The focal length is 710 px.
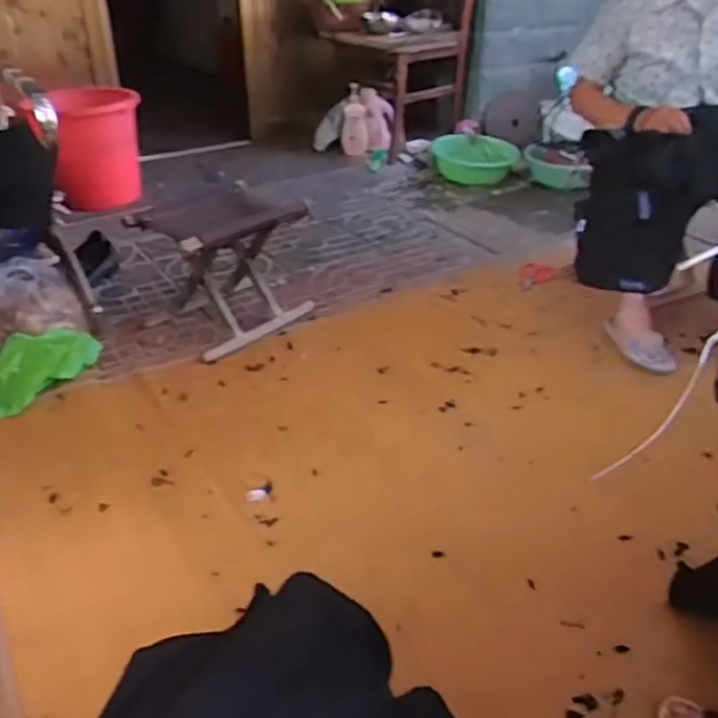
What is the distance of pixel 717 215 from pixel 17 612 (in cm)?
205.0

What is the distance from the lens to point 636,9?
5.485ft

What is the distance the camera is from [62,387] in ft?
5.08

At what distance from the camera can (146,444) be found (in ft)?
4.66

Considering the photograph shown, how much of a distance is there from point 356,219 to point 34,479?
151.4 cm

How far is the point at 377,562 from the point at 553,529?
0.39 meters

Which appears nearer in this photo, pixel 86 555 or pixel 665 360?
pixel 86 555

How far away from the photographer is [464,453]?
4.909ft

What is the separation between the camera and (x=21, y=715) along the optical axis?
36.46 inches

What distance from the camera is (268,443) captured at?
1.45 metres

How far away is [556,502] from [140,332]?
1090 millimetres

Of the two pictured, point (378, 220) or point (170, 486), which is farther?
point (378, 220)

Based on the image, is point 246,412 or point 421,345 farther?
point 421,345

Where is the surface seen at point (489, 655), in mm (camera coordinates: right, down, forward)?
(189, 430, 1031)

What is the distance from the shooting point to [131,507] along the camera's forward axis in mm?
1278

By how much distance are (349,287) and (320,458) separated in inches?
31.10

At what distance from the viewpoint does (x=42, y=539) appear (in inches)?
47.79

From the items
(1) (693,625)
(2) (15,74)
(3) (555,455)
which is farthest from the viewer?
(2) (15,74)

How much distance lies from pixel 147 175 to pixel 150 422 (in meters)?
1.58

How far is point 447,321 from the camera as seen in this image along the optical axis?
6.352 ft

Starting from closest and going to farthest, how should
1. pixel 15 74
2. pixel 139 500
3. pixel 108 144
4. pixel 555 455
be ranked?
pixel 139 500 → pixel 555 455 → pixel 15 74 → pixel 108 144

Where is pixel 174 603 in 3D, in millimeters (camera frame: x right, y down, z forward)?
(-284, 376, 1094)

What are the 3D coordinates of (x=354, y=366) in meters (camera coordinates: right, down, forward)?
(-0.011, 0.019, 1.709)
